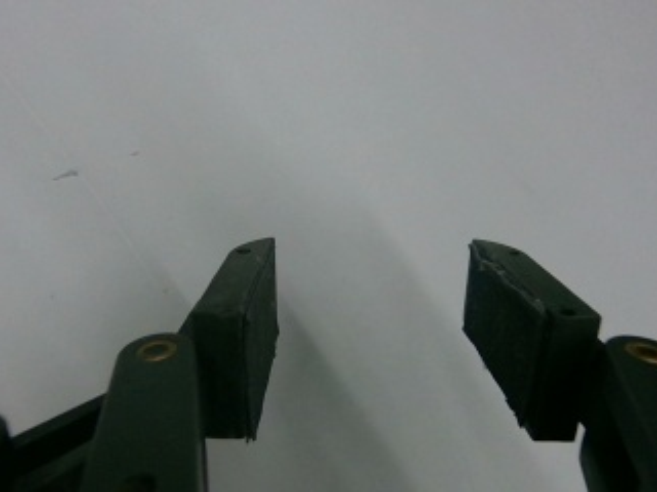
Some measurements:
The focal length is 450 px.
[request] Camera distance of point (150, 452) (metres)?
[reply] 0.050
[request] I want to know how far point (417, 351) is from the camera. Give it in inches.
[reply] 5.9
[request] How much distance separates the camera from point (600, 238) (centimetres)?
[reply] 20.5
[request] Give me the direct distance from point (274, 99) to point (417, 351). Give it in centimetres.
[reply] 10.1
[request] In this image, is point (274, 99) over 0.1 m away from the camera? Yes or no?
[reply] Yes.
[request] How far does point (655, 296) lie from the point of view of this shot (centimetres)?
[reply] 20.9
